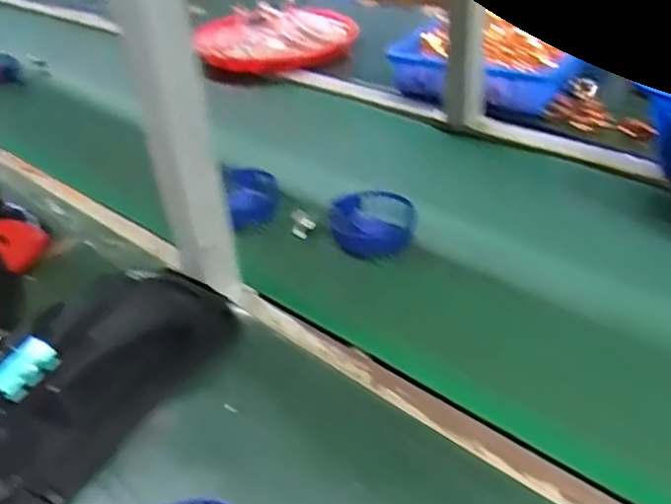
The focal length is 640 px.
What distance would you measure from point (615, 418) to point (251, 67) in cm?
72.0

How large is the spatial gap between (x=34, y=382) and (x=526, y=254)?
58.5cm

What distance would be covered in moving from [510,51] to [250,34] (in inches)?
18.49

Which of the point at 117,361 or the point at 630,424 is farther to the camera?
the point at 630,424

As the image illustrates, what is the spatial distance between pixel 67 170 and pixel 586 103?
104.8 centimetres

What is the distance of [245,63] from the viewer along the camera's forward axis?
1.01 m

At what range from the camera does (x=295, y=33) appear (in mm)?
1072

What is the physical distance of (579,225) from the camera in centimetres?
79.6

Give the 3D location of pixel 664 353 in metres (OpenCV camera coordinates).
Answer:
(0.403, 0.125, 0.787)

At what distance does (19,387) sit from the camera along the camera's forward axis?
17.30 inches

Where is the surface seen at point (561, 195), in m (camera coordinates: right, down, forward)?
(0.278, -0.069, 0.788)

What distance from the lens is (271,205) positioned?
27.98 inches

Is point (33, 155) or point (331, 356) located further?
point (33, 155)

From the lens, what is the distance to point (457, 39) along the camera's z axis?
0.79 meters

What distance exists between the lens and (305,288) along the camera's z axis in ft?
2.20

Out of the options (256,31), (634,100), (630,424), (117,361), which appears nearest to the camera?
(117,361)

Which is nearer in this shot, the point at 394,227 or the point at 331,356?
the point at 331,356

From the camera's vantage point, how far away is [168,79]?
47.2 cm

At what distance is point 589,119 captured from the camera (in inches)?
32.79

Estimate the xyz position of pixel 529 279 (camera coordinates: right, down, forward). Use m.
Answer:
(0.245, 0.035, 0.809)

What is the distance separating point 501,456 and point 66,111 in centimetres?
117.2

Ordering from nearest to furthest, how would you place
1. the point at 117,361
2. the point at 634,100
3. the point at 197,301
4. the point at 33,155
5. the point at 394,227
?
the point at 117,361 < the point at 197,301 < the point at 394,227 < the point at 634,100 < the point at 33,155

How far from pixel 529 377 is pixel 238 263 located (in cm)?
41.3
